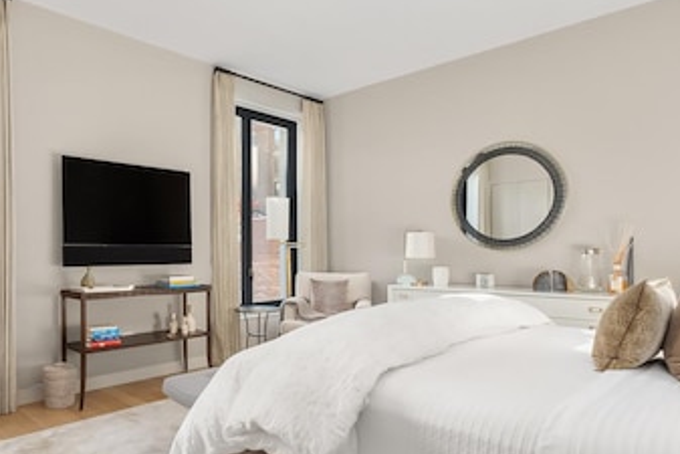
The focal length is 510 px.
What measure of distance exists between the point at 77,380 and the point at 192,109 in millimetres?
2518

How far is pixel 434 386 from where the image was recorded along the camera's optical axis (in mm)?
1562

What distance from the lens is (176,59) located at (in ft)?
14.3

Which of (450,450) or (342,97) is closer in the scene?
(450,450)

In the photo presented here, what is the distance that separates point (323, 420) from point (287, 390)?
0.18m

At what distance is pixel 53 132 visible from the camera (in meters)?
3.44

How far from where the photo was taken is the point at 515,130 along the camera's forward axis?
468 cm

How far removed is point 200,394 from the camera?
209cm

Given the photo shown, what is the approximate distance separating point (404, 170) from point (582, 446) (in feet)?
13.7

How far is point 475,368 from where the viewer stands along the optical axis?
1.75 m

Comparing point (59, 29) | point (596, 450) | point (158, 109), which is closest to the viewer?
point (596, 450)

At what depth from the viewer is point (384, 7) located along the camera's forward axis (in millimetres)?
3841

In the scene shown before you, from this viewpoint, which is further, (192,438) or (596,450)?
(192,438)

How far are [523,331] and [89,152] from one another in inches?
125

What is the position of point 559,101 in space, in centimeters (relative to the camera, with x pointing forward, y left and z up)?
(449, -166, 97)

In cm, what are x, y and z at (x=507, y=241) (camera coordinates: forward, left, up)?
(466, -135, -14)

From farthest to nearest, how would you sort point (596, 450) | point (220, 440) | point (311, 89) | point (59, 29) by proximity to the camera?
point (311, 89), point (59, 29), point (220, 440), point (596, 450)

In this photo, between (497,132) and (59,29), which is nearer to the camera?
(59,29)

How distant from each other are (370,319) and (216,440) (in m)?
0.74

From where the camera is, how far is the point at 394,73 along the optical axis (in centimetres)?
526

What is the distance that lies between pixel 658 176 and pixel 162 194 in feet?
12.0

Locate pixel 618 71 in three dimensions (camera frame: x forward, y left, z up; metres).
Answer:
(4.25, -1.95, 1.11)

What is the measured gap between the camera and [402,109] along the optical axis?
5.31 m
